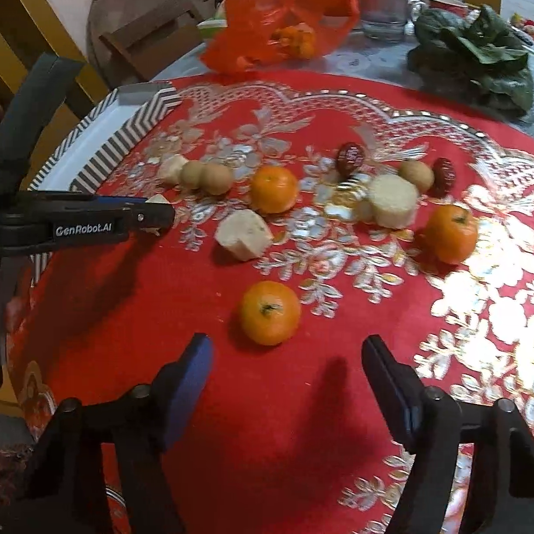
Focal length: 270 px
Input: With the gripper opened to 0.57 inches, will the tangerine fit between the fingers?
Output: no
